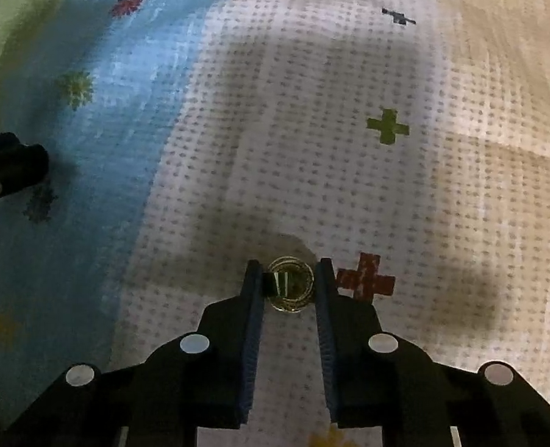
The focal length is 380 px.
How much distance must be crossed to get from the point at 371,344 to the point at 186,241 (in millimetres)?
77

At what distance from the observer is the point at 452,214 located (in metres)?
0.123

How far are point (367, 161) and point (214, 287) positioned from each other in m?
0.070

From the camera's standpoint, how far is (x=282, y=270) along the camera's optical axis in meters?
0.124

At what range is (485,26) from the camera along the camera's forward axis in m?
0.140

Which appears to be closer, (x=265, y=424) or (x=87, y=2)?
(x=265, y=424)

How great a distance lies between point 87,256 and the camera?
0.441ft

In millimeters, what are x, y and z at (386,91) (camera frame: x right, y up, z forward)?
(44, 51, 136)

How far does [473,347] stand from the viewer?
0.112 metres

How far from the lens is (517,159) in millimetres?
125

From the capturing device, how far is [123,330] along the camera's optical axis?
12.6 centimetres

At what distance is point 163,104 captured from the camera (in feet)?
0.477

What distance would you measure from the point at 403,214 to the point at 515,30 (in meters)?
0.118

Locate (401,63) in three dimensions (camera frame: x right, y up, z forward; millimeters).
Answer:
(52, 65, 137)

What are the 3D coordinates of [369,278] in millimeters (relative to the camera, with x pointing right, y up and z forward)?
(31, -19, 122)

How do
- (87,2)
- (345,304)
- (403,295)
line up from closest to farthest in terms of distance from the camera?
(345,304) → (403,295) → (87,2)

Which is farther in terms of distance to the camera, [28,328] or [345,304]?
[28,328]

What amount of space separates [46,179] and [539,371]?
0.712 feet

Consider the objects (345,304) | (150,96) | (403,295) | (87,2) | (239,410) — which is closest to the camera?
(239,410)

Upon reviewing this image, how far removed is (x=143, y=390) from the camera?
0.218 ft

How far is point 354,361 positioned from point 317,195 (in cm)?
6.6

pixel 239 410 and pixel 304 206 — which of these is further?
pixel 304 206

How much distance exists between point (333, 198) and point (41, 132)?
0.137m
